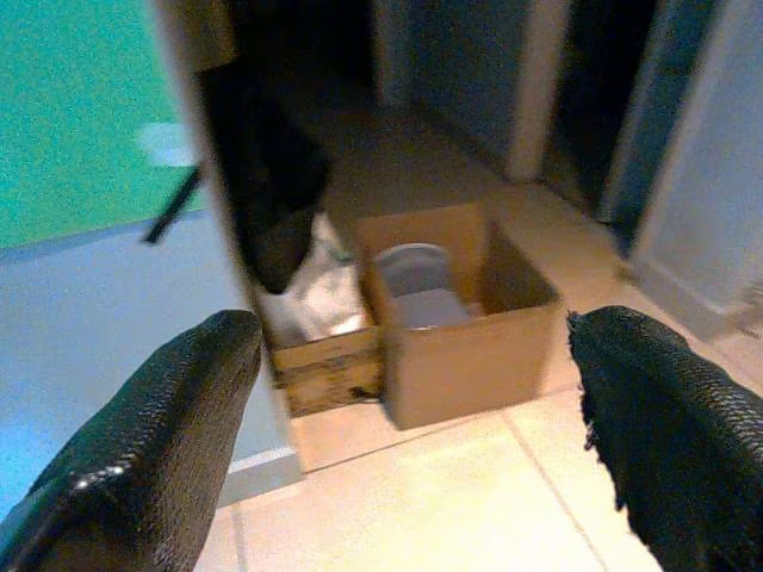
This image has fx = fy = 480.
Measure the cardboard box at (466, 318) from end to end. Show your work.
Real size ≈ 41.7 cm
Opposite edges: (447, 208), (483, 410)
Apparent size = √((483 − 447)² + (410 − 208)²) = 205 px
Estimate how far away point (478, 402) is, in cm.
90.0
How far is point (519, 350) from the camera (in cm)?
83.6
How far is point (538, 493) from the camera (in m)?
0.80
